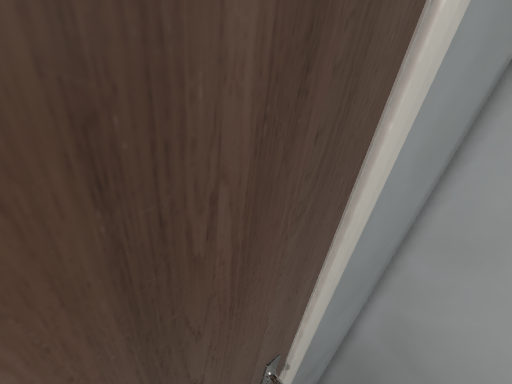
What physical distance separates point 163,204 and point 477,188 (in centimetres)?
71.2

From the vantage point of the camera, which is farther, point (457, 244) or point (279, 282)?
point (457, 244)

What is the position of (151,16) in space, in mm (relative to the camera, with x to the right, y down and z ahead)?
(-50, -84, 140)

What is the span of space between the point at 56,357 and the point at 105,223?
12.6 cm

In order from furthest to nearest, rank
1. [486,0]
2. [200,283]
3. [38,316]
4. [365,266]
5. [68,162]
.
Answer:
[365,266] → [486,0] → [200,283] → [38,316] → [68,162]

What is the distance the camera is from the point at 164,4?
14.1 cm

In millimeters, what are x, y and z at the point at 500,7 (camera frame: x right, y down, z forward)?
(322, -243, 386)

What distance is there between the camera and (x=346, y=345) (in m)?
1.186

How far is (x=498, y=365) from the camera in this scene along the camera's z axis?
0.736 metres

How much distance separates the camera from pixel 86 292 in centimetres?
20.8

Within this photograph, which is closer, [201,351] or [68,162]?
[68,162]

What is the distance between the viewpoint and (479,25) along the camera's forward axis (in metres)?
0.375

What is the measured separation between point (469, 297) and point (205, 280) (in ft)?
2.485

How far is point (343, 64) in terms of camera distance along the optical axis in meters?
0.250

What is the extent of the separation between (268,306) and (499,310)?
61.6 centimetres

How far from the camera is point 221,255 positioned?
0.291 m

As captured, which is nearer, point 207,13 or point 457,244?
point 207,13

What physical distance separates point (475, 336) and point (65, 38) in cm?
100.7

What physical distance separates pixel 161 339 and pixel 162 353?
0.030m

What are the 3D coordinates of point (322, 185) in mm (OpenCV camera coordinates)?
(78, -8, 346)

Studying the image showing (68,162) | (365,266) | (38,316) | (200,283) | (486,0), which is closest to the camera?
(68,162)

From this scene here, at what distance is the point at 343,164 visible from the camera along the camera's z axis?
0.351 meters

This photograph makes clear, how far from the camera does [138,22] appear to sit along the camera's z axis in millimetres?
138
